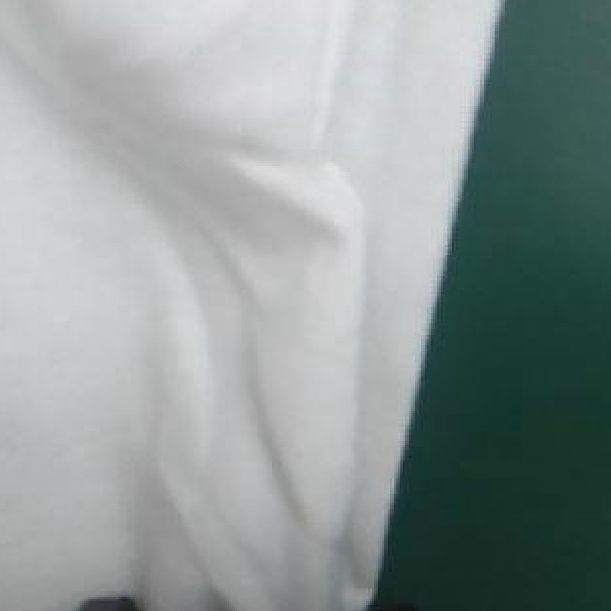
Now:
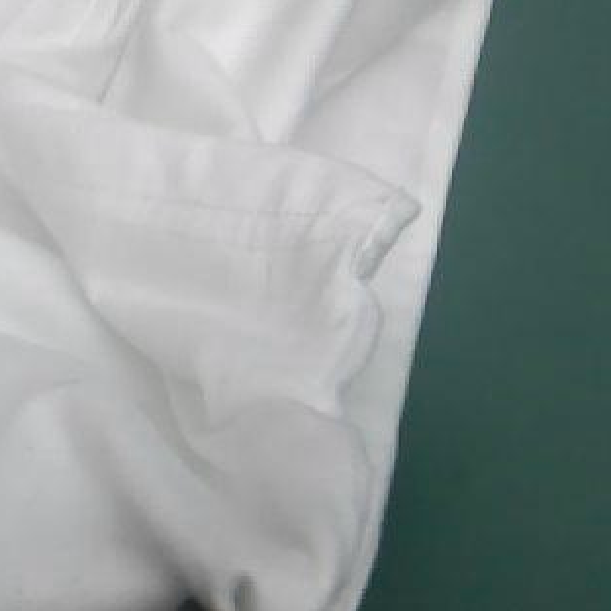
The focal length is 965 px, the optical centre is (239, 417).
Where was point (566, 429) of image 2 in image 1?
out of view
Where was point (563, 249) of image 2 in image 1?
out of view
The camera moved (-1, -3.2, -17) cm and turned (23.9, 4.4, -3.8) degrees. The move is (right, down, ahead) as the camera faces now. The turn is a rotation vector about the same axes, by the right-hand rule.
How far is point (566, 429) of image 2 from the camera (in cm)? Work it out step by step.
Same point in image 1: out of view, so can't triangulate
Estimated depth ≈ 26.9 cm
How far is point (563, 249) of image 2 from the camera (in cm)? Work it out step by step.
Same point in image 1: out of view, so can't triangulate
Estimated depth ≈ 26.4 cm
